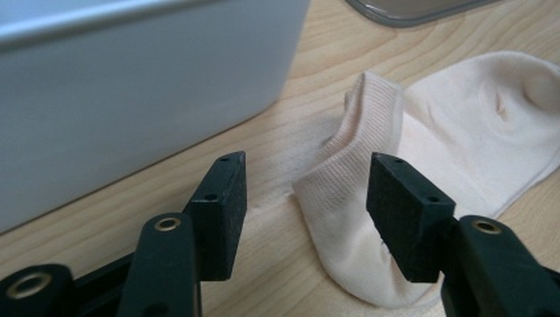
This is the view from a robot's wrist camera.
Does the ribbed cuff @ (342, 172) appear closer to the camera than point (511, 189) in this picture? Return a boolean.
True
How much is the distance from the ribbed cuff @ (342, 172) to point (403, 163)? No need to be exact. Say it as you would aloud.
Twenty-four millimetres.
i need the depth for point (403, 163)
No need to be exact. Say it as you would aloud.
Ninety millimetres.
